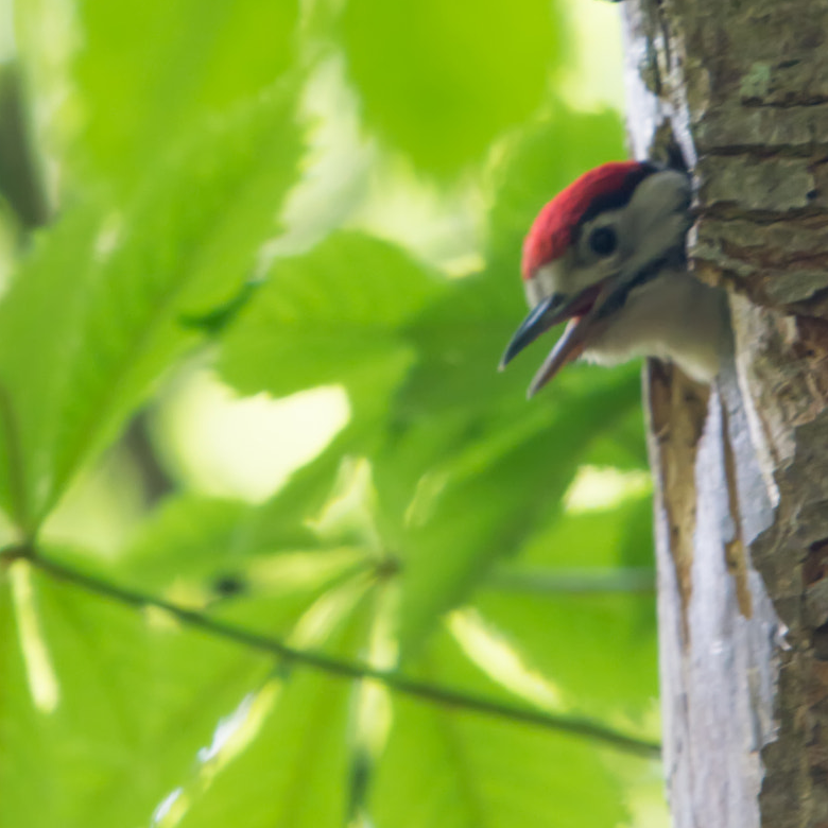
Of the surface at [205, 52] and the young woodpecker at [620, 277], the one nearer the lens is the young woodpecker at [620, 277].
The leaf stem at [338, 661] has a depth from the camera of 46 centimetres.
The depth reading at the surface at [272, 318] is 45 centimetres.
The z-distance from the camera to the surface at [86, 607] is 44 centimetres.
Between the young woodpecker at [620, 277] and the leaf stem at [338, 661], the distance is 11 centimetres.
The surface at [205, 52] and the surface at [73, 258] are 16 centimetres apart.
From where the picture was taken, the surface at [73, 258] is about 43 centimetres away.
